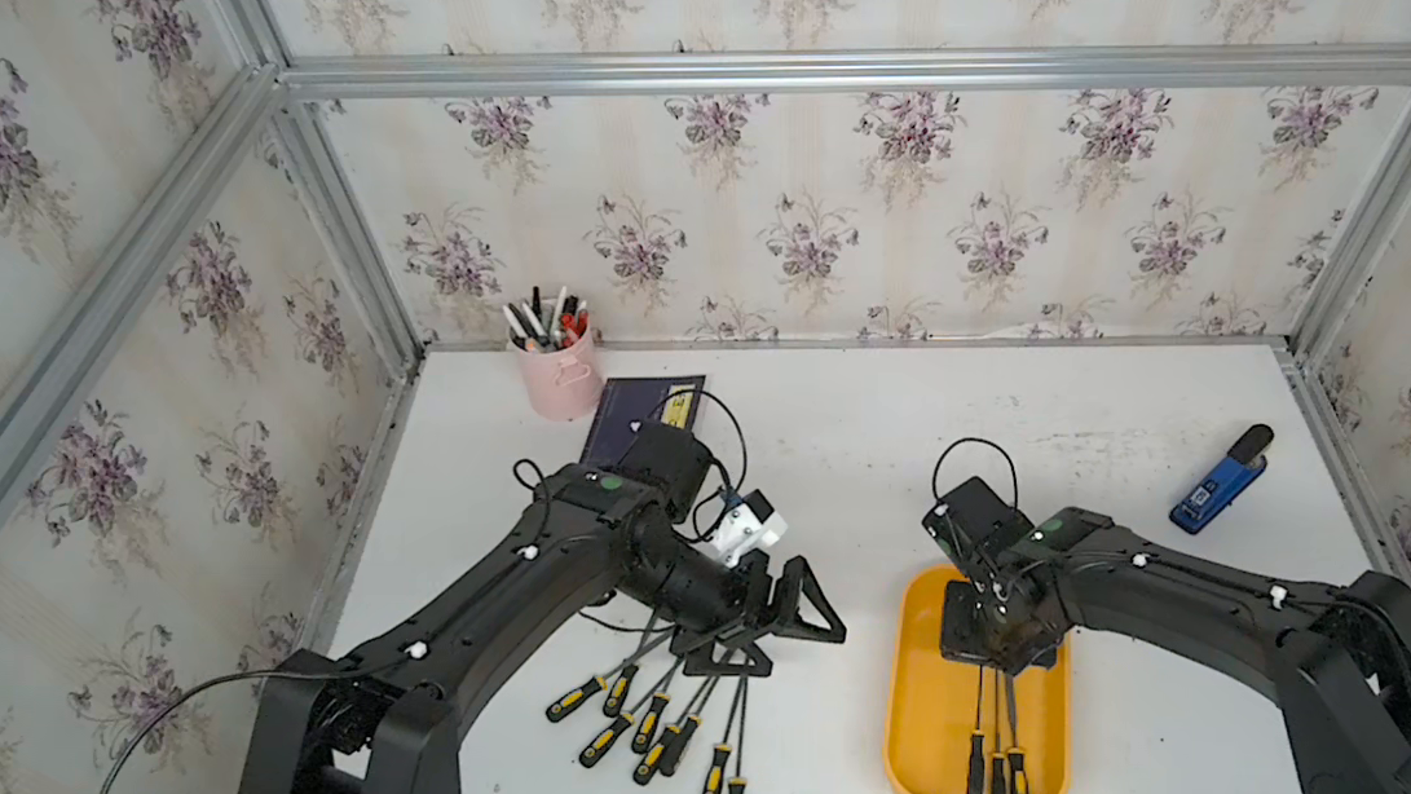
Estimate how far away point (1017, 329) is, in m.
1.270
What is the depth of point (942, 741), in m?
0.879
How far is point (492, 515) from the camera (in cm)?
60.4
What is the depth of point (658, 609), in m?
0.723
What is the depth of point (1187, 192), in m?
1.119
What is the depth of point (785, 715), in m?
0.914
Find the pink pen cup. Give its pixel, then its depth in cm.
(556, 344), 105.5 cm
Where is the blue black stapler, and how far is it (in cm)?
(1244, 461), 105.0 cm
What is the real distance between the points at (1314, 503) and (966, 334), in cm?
46.7
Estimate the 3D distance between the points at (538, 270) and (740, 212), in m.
0.265
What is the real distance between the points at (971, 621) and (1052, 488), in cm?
31.9
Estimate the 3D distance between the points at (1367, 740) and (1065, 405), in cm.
73.6
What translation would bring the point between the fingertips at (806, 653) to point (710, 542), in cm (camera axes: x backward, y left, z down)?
1.8, 7.8, -9.6
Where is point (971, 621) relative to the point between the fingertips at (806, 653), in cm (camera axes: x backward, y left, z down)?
-2.3, -14.3, -2.3
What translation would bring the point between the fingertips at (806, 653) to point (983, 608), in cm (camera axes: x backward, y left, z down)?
1.4, -14.7, -4.1
